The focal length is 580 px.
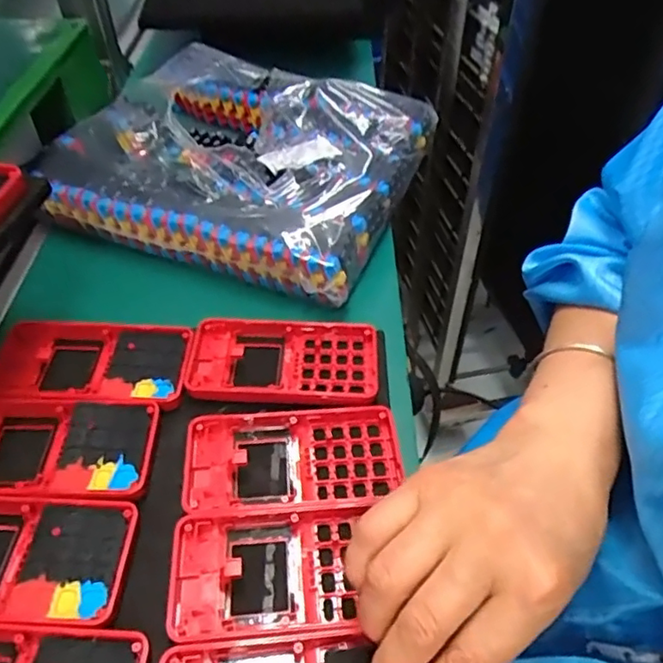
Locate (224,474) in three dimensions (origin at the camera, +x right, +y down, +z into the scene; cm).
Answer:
(-6.1, 8.2, 33.1)

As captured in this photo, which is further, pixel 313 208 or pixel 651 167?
pixel 313 208

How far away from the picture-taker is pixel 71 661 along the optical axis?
0.262m

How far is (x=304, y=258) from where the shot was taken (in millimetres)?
414

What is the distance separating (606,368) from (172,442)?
25.4 cm

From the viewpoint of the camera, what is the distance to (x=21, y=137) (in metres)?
0.521

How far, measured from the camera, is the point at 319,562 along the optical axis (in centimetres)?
29.9

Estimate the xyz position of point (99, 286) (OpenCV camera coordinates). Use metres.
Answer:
(-0.189, -0.037, 0.471)

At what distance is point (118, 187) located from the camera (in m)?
0.477

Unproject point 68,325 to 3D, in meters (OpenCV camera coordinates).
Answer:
(-0.179, -0.004, 0.395)

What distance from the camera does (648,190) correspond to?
33.9cm

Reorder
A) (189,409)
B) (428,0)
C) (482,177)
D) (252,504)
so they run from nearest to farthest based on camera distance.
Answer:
(252,504)
(189,409)
(482,177)
(428,0)

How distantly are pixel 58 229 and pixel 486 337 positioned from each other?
115.2 centimetres

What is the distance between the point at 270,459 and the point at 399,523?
120 millimetres

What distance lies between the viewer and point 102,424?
1.137ft

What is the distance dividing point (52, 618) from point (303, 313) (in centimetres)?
25.3

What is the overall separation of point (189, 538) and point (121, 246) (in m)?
0.270

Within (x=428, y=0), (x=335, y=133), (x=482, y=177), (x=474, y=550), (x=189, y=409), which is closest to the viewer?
(x=474, y=550)

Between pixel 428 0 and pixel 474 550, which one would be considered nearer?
pixel 474 550

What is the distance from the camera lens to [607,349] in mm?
330

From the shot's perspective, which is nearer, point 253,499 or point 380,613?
point 380,613

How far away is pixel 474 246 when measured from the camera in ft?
2.750

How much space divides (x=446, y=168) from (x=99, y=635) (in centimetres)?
84.5
